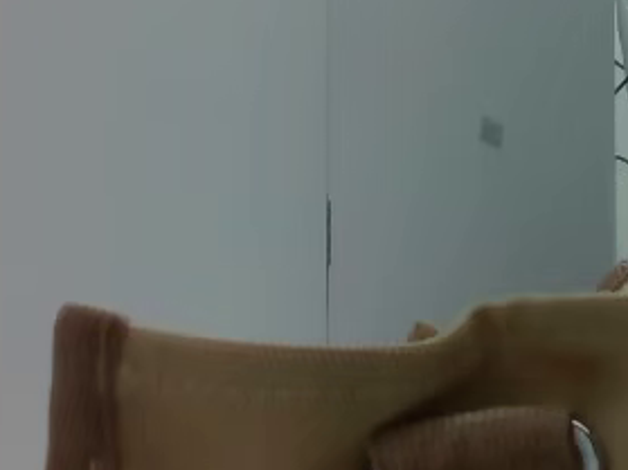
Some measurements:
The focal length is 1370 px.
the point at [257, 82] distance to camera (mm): 858
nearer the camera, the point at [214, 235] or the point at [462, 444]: point at [462, 444]
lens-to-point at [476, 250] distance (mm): 1087
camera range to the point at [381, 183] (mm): 980
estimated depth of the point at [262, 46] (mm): 861
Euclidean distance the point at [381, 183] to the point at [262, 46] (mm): 166
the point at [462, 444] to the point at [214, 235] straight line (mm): 600
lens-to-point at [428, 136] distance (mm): 1030
